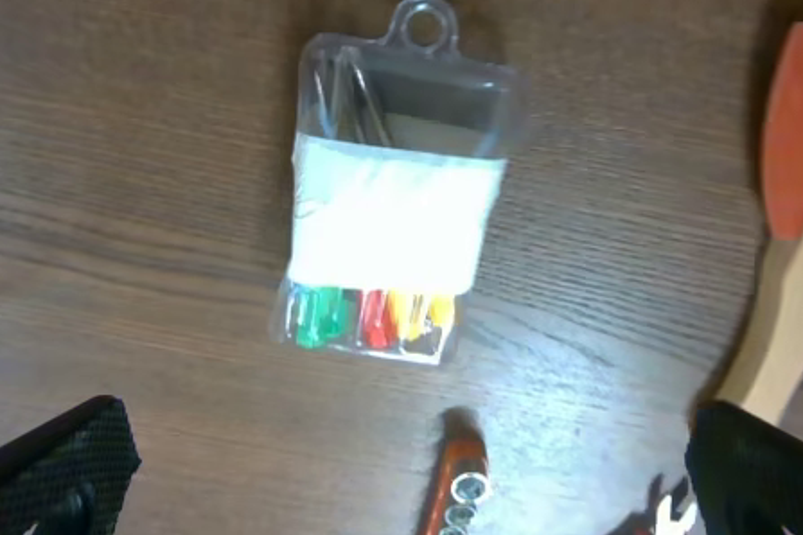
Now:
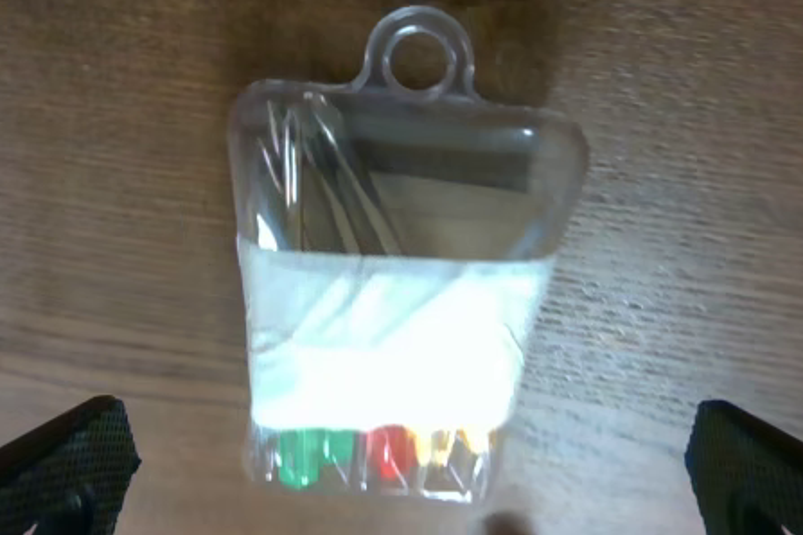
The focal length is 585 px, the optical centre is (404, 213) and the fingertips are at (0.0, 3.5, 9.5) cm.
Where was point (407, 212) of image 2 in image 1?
[406, 136]
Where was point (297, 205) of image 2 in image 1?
[339, 115]
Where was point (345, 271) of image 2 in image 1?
[369, 157]
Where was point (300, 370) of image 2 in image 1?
[330, 232]
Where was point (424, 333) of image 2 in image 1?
[416, 207]
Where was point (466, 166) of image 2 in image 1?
[445, 112]
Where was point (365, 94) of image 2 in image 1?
[388, 47]
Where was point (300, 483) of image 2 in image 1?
[311, 343]
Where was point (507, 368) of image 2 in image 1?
[471, 242]
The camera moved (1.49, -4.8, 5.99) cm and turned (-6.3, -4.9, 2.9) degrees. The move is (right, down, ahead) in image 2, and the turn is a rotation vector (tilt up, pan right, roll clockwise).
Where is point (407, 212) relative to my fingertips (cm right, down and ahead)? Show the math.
Match in image 1: (406, 136)
Lens distortion: small
Corrected for the turn = (406, 136) rotated by (6.3, 4.9, -2.9) degrees = (451, 68)
Parallax in y = 68 - 212 = -144 px
Pixels from centre = 68 - 213 = -145 px
Depth = (focal length × move down - pixels from centre × move ahead) / parallax = (585 × (-4.8) - (-145) × 5.99) / (-144) = (-2808 - (-868.55)) / (-144) = -1939.45 / (-144) = 13.5 cm
Right of the camera = (x - centre x) × depth / focal length = (407 - 404) × 13.5 / 585 = 0.1 cm
Down from the camera = (y - centre y) × depth / focal length = (212 - 213) × 13.5 / 585 = 0.0 cm
Offset = (right, down, depth) - fingertips = (0.1, 0.0, 13.5) - (0.0, 3.5, 9.5) = (0.1, -3.5, 4.0) cm
Would closing now pinch that exact spot? no
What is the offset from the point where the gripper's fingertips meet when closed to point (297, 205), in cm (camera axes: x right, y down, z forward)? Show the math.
Match in image 1: (339, 115)
Lens distortion: small
Corrected for the turn = (339, 115) rotated by (6.3, 4.9, -2.9) degrees = (382, 50)
Parallax in y = 50 - 205 = -155 px
Pixels from centre = 50 - 213 = -163 px
Depth = (focal length × move down - pixels from centre × move ahead) / parallax = (585 × (-4.8) - (-163) × 5.99) / (-155) = (-2808 - (-976.37)) / (-155) = -1831.63 / (-155) = 11.8 cm
Right of the camera = (x - centre x) × depth / focal length = (297 - 404) × 11.8 / 585 = -2.2 cm
Down from the camera = (y - centre y) × depth / focal length = (205 - 213) × 11.8 / 585 = -0.2 cm
Offset = (right, down, depth) - fingertips = (-2.2, -0.2, 11.8) - (0.0, 3.5, 9.5) = (-2.2, -3.7, 2.3) cm
Would closing now pinch that exact spot? no
